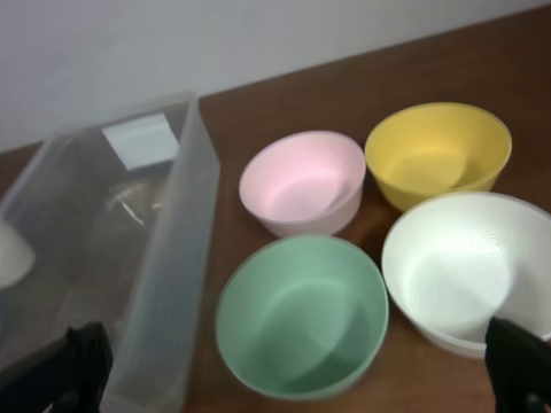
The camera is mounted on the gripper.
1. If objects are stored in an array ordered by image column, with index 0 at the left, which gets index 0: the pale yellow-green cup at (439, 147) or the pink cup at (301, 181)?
the pink cup
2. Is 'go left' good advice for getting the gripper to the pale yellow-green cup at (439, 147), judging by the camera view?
no
